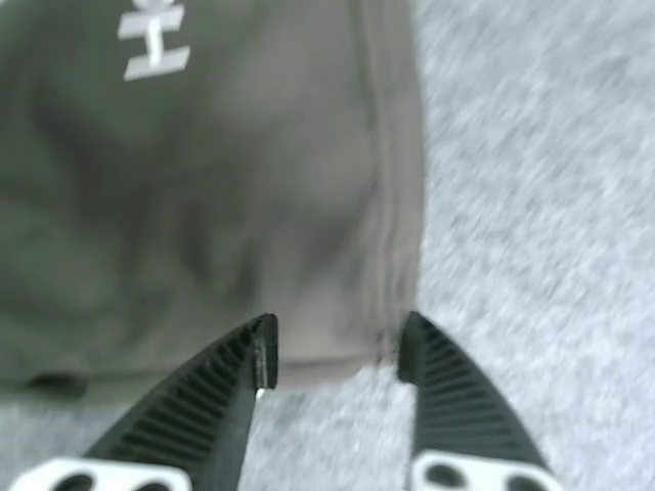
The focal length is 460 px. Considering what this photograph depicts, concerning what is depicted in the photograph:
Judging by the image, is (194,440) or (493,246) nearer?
(194,440)

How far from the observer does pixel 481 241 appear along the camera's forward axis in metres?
0.177

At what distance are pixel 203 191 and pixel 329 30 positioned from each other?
73 mm

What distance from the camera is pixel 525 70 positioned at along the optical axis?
0.164 meters

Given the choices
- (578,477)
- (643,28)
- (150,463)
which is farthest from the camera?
(578,477)

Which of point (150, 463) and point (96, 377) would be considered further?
point (96, 377)

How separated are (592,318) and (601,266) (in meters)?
0.021

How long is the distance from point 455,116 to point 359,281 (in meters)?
0.069

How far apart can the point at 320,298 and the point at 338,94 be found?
7.1 centimetres

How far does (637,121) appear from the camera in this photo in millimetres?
166

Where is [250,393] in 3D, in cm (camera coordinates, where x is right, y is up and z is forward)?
(-1.7, -3.7, 11.2)

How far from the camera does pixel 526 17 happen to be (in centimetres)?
16.1

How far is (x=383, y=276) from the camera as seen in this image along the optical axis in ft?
0.540

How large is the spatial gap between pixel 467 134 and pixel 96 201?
0.443 feet

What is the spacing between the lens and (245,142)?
0.162 m

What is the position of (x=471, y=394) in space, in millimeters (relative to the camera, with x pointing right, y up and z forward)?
(30, -31, 93)

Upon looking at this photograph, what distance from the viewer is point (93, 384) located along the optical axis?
0.174m

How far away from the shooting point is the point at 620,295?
17.9 cm

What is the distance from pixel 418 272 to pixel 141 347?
106 millimetres

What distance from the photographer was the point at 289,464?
196 mm

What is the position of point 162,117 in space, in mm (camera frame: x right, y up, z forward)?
(-55, 43, 161)

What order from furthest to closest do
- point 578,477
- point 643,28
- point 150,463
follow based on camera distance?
1. point 578,477
2. point 643,28
3. point 150,463

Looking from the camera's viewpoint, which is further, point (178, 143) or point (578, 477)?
point (578, 477)
